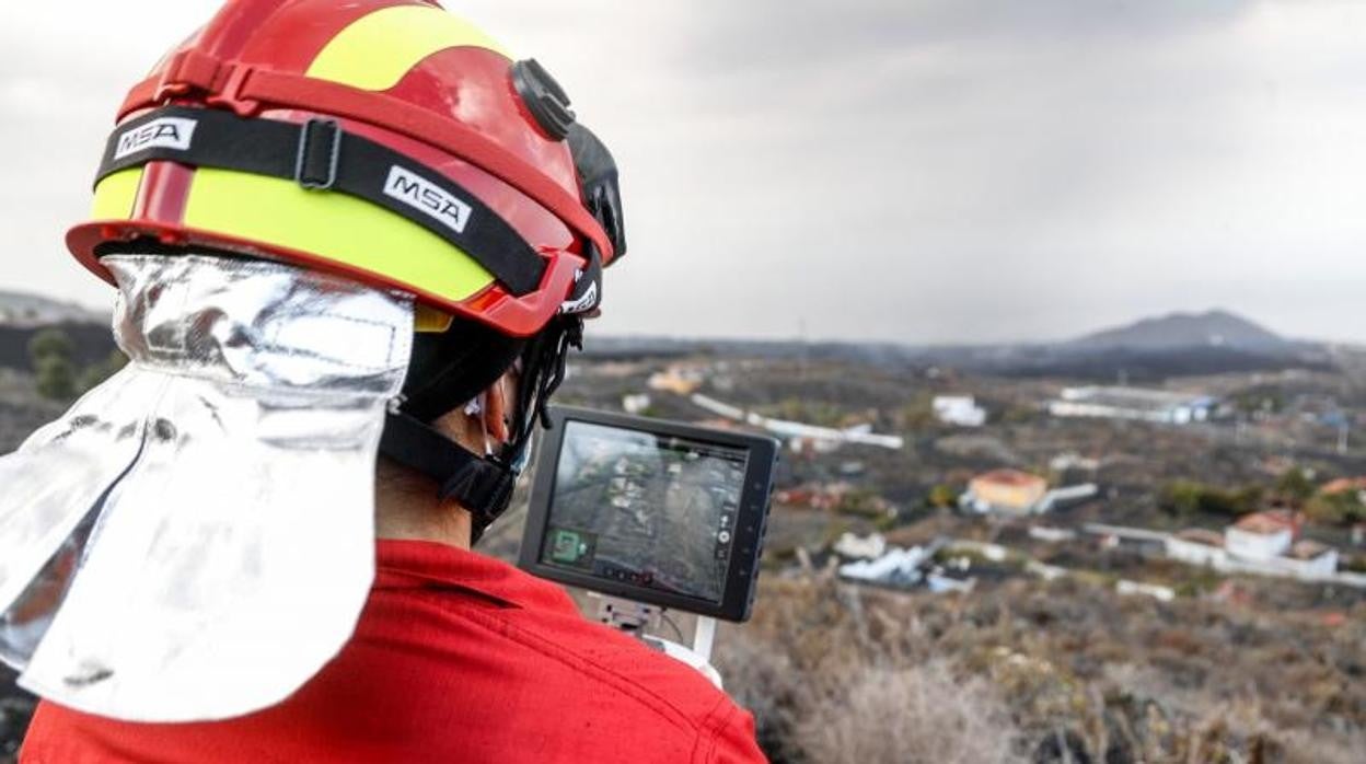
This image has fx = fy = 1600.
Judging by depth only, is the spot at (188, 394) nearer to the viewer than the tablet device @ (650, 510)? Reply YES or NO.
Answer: YES
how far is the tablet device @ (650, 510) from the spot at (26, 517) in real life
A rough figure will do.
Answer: about 66 cm
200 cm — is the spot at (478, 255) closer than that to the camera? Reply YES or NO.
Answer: YES
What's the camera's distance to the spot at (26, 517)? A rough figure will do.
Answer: about 79 cm
